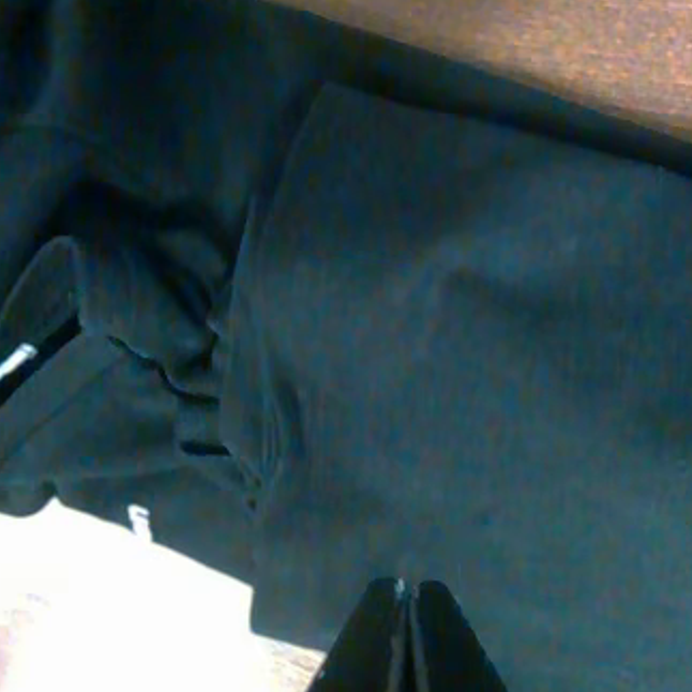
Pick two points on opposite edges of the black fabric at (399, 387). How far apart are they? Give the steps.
Actual span ≈ 17.4 cm
Opposite edges: (348, 606), (475, 69)
Apparent span = √((475 − 348)² + (606 − 69)²) = 552 px
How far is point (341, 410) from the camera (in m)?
0.213
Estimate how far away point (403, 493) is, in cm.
21.1
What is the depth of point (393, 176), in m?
0.205
